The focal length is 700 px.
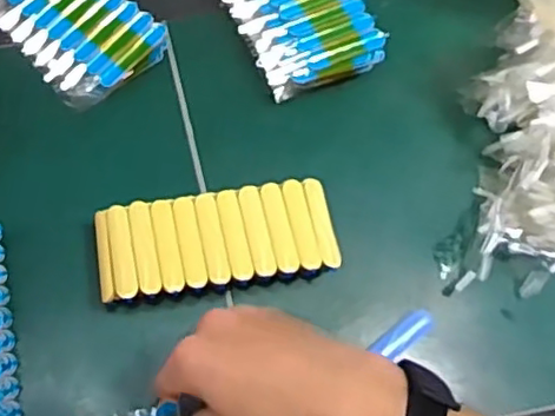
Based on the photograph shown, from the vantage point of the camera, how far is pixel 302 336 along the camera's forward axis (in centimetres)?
40.7

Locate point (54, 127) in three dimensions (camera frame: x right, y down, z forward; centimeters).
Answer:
(-17.0, -6.1, 51.6)

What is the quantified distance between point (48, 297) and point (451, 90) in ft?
1.150

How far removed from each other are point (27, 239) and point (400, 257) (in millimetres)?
267

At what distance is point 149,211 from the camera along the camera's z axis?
476 millimetres

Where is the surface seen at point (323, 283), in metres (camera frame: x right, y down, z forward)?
(0.030, 0.052, 0.513)

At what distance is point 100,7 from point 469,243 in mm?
327

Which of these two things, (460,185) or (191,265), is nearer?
(191,265)

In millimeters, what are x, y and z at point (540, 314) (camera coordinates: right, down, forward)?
(177, 71, 538)

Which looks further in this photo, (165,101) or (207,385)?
(165,101)

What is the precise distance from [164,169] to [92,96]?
8.0cm

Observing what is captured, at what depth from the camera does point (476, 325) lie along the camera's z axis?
527 millimetres

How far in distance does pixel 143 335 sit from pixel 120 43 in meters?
0.218

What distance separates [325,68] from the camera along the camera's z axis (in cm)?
52.9

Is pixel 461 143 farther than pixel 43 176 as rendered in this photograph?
Yes

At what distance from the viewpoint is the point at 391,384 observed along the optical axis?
1.264 ft

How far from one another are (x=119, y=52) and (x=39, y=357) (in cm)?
23.0

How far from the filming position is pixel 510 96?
1.738 ft

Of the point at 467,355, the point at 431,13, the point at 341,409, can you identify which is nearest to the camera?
the point at 341,409

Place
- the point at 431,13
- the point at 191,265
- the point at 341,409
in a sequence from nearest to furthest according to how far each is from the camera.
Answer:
the point at 341,409, the point at 191,265, the point at 431,13

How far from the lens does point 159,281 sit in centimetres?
46.2

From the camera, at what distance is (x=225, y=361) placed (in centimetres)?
38.6

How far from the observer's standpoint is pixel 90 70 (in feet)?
1.703
